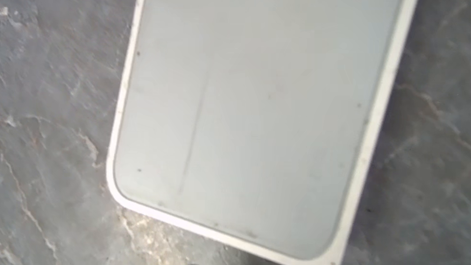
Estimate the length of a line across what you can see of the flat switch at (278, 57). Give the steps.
Actual size: about 7.1 cm
Edge pixels: (133, 16), (391, 90)
Size in the image = sqrt((391 - 133)^2 + (90 - 16)^2) = 268 px
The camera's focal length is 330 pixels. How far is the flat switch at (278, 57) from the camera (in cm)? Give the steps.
Depth = focal length * actual size / size in the image = 330 * 7.1 / 268 = 8.7 cm
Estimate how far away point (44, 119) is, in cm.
13.5
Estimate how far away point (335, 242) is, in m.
0.079
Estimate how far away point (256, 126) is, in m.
0.086
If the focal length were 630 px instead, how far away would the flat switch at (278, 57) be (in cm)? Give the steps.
Depth = focal length * actual size / size in the image = 630 * 7.1 / 268 = 16.7 cm
